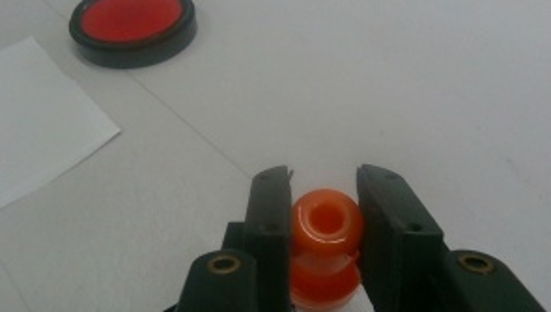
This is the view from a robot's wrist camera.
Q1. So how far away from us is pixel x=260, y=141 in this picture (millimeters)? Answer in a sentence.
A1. The distance from the camera to pixel x=260, y=141 is 186 millimetres.

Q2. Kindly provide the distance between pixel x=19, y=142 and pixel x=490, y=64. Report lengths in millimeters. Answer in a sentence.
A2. distance from pixel x=19, y=142 to pixel x=490, y=64 is roughly 239 millimetres

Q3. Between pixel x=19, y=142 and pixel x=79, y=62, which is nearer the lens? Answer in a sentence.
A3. Out of pixel x=79, y=62 and pixel x=19, y=142, closest to the camera is pixel x=19, y=142.

